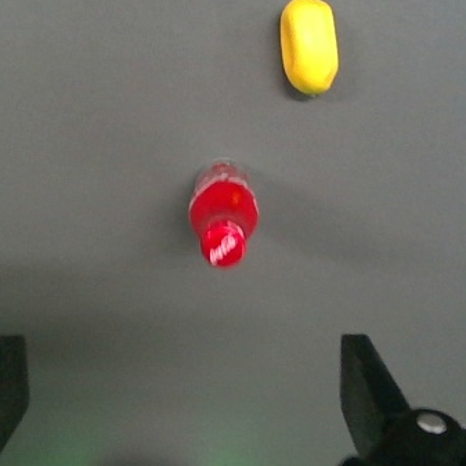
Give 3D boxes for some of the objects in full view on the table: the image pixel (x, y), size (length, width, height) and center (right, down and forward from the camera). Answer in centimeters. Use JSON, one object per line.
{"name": "red bottle", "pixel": [223, 205], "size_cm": [4.5, 4.2, 19.0], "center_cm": [-0.7, -2.8, 40.9]}

